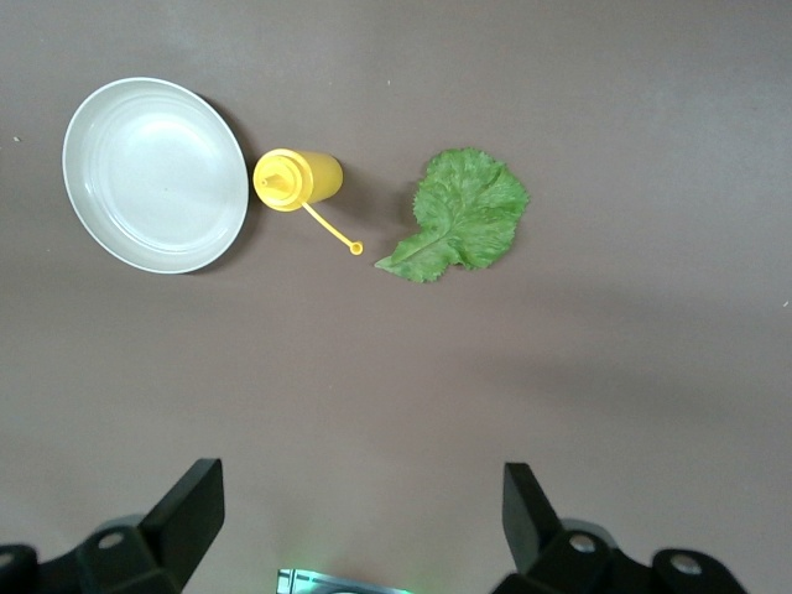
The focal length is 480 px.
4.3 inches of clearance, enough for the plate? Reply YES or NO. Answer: NO.
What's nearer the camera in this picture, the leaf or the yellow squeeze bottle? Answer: The yellow squeeze bottle.
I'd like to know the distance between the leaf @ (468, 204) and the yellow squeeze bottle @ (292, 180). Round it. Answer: 8 inches.
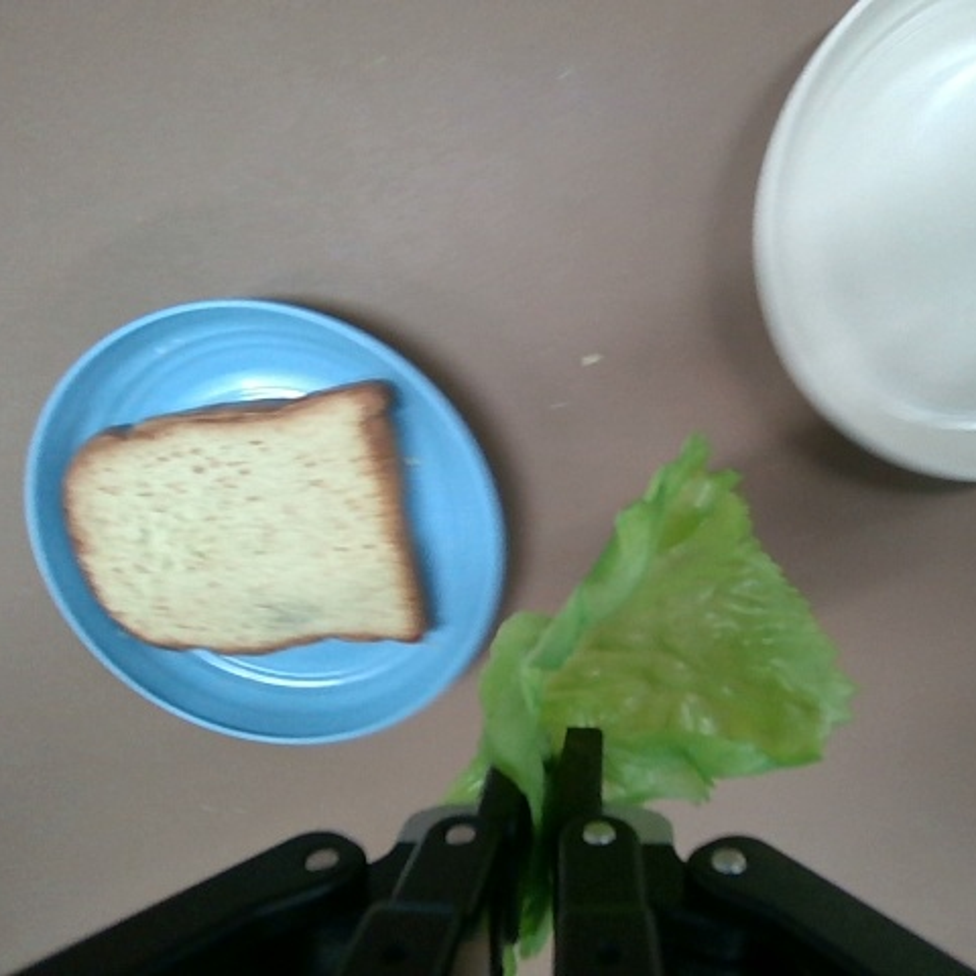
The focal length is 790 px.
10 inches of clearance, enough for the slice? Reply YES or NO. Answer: YES.
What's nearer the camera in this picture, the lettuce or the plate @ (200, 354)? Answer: The lettuce.
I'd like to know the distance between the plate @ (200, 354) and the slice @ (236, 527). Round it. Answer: 3 inches.
